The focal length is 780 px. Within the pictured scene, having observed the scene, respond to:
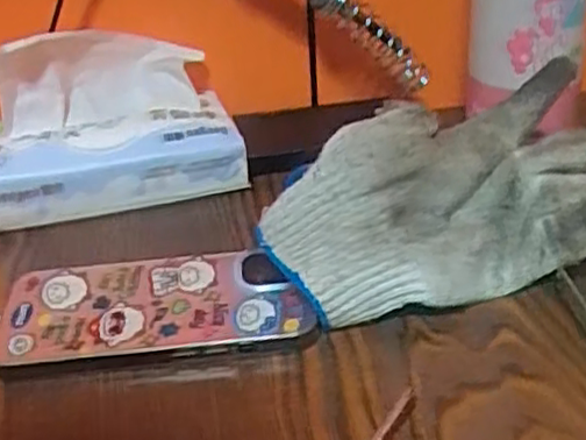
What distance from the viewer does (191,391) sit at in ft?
1.076

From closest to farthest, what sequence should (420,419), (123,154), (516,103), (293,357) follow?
(420,419) → (293,357) → (516,103) → (123,154)

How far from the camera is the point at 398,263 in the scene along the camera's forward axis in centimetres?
33.4

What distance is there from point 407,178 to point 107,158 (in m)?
0.169

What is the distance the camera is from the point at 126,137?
1.432 ft

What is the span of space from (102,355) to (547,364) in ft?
0.618

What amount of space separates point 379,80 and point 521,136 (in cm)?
14.8

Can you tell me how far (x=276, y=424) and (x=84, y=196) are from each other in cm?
18.8

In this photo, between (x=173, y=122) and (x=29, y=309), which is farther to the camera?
(x=173, y=122)

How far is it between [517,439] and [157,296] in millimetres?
169

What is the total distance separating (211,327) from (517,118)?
17.6cm

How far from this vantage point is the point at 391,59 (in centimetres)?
46.7

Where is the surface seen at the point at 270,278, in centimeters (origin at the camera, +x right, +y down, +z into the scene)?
(-1.0, 2.7, 36.1)

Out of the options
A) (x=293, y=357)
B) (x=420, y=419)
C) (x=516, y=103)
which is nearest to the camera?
(x=420, y=419)

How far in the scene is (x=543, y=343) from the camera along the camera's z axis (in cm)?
32.9

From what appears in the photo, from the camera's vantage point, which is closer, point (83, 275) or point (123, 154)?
point (83, 275)

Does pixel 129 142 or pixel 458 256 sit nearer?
pixel 458 256

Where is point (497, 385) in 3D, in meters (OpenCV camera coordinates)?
(0.083, 0.067, 0.312)

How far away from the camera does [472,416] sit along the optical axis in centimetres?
30.0

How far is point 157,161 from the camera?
426 millimetres

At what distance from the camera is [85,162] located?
1.373ft

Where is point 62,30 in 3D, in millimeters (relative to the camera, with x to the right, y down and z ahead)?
(-127, -104, 433)

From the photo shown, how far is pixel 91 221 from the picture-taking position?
1.456ft
